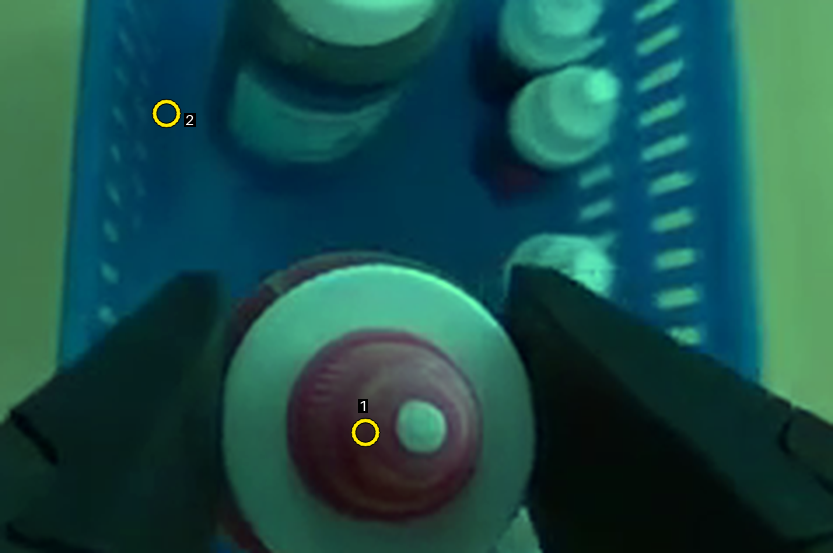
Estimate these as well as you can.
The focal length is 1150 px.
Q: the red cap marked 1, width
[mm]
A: Roughly 15 millimeters.
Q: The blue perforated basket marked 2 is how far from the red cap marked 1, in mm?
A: It's about 156 millimeters.
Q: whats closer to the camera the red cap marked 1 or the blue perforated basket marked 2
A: The red cap is closer.
